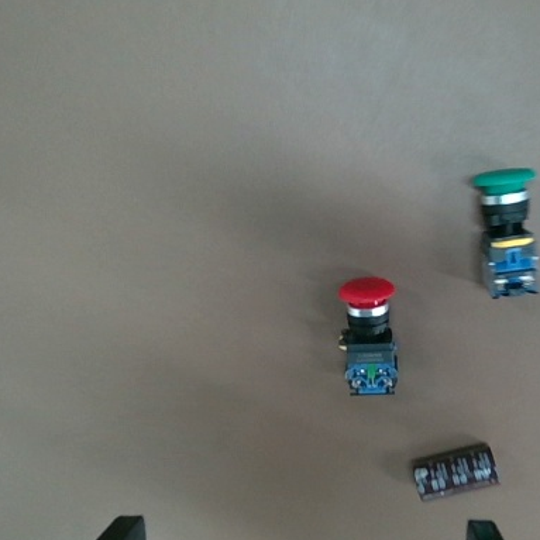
- The red cap at (364,293): which way does the green-capped button have to move to get there, right or left?
- Left
- Toward the green-capped button, does the red cap at (364,293) need to move up or down in the image?
- Up
